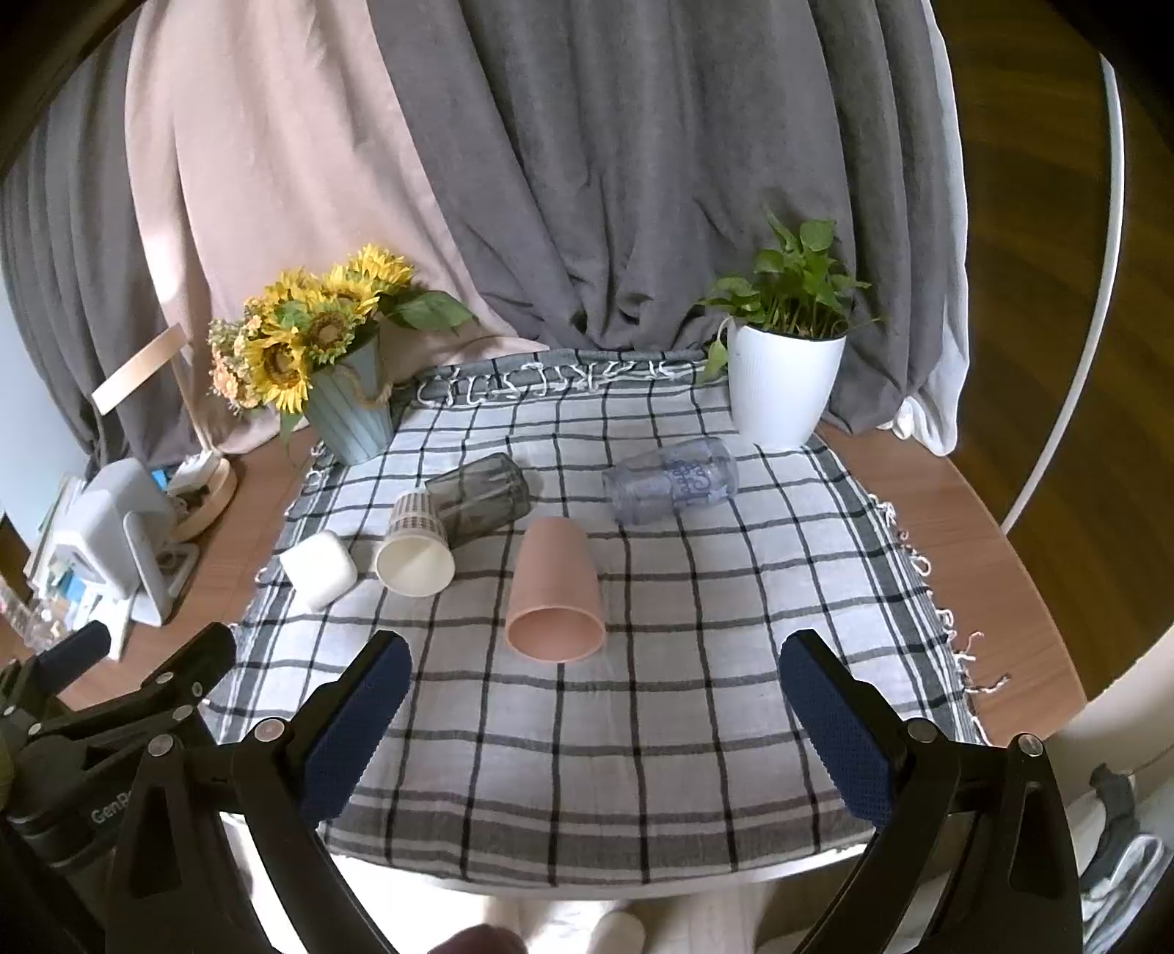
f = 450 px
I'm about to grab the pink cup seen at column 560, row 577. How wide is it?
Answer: The pink cup seen at column 560, row 577: about 7 centimetres.
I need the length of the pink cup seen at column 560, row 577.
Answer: Best guess, 12 centimetres.
